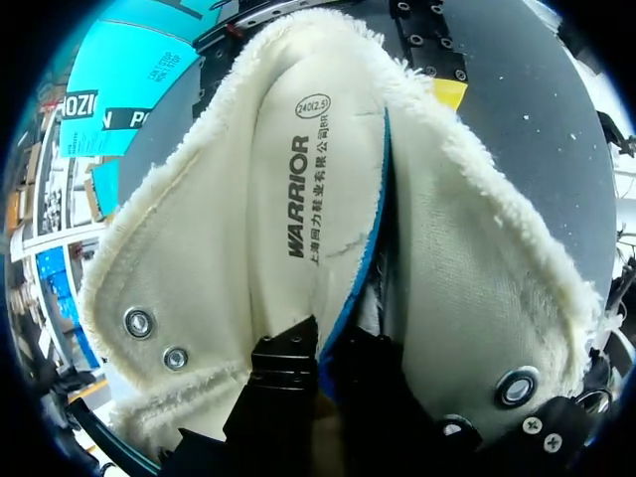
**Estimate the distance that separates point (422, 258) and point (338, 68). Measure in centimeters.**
8.3 centimetres

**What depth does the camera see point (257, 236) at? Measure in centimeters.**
9.5 centimetres

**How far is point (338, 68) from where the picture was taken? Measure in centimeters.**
6.6 centimetres

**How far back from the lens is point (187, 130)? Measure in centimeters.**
13.3 centimetres

